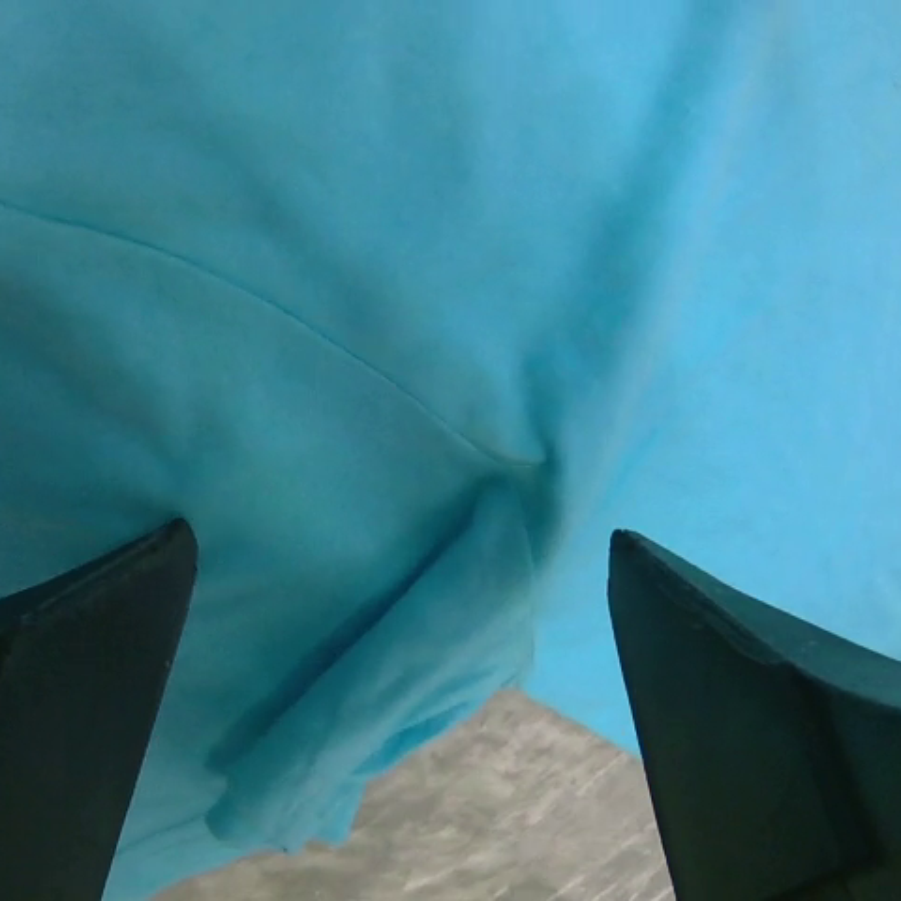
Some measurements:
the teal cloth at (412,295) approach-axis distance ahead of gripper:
4 cm.
